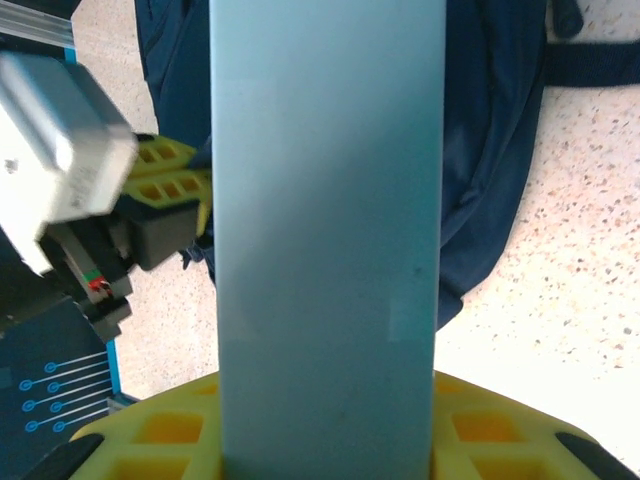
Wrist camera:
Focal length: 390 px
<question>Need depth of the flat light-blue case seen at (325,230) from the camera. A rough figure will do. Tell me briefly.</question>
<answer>About 54 millimetres.</answer>
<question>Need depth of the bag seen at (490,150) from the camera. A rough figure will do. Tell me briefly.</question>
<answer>About 227 millimetres.</answer>
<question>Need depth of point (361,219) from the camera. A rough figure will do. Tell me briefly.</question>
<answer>About 54 millimetres.</answer>
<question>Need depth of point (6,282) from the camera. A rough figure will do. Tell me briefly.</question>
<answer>About 160 millimetres.</answer>
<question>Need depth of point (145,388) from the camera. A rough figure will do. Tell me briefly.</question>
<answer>About 645 millimetres.</answer>
